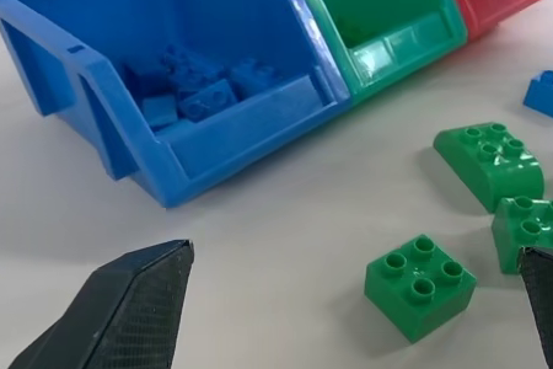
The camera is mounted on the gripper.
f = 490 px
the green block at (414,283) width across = 3.5 cm
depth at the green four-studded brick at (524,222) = 21.2 cm
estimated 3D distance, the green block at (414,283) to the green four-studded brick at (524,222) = 6.3 cm
